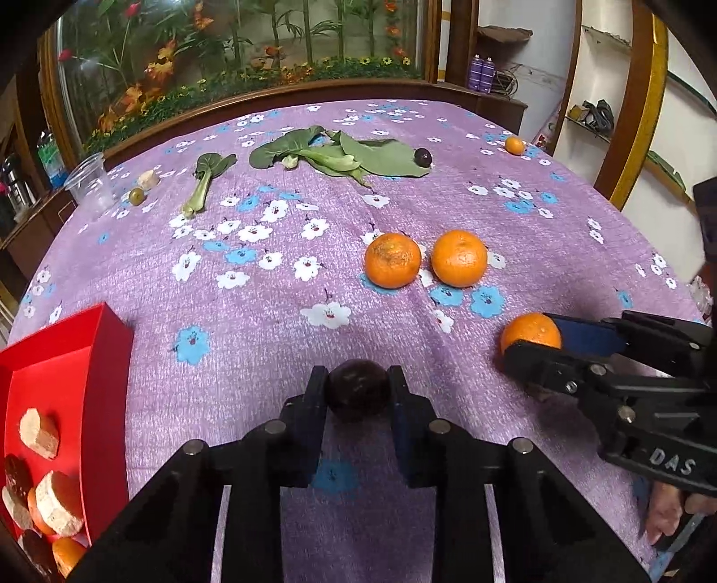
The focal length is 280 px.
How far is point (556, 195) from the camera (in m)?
0.262
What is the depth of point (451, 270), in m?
0.151
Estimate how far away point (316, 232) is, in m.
0.197
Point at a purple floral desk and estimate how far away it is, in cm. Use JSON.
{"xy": [269, 350], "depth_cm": 13.9}
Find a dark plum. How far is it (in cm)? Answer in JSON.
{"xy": [357, 389], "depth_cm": 10.5}
